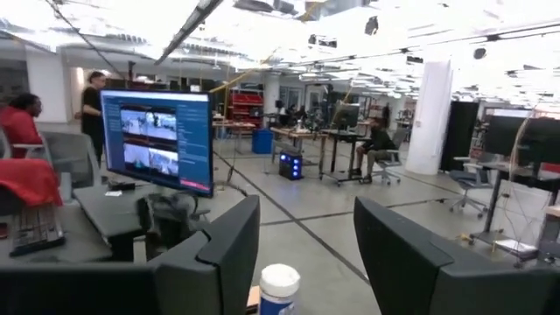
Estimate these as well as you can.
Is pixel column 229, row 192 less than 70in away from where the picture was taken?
No.
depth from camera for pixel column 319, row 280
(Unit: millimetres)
2550mm.
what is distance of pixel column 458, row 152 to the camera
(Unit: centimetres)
595.6cm.
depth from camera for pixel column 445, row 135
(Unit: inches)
236.7in.
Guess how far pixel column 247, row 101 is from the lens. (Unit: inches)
247.1in.
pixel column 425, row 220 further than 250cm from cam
Yes.
